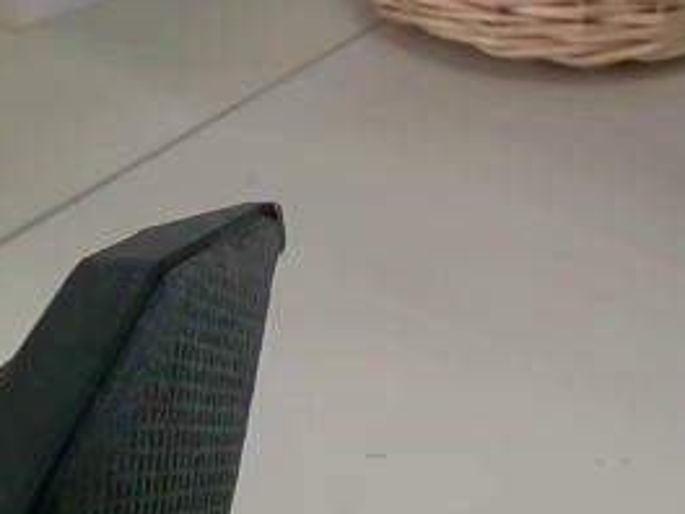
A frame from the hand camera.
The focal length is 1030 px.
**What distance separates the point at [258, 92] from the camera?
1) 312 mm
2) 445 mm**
2)

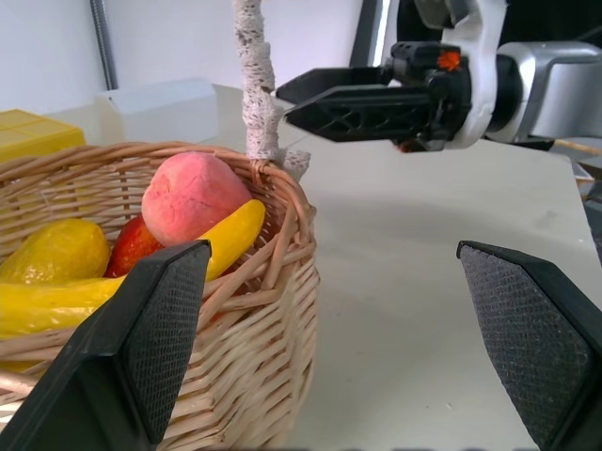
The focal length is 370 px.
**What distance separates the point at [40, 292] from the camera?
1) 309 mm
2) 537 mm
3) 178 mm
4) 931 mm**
3)

